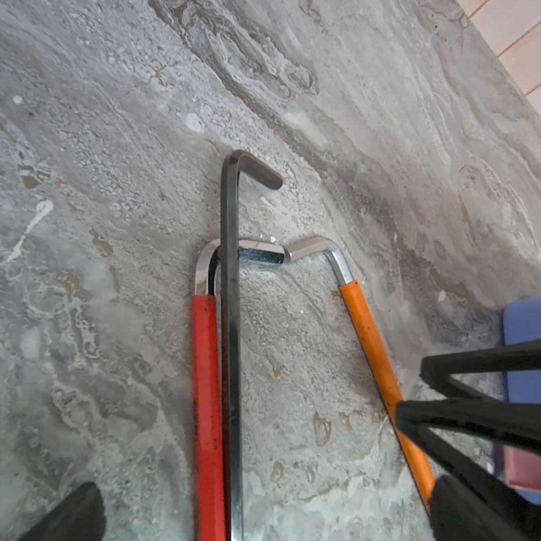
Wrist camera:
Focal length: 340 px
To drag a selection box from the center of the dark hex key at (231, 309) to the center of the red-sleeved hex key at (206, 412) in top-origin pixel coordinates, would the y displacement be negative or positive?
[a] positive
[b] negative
[a]
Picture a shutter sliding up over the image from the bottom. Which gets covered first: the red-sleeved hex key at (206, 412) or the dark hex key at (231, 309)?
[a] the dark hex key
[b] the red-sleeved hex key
[b]
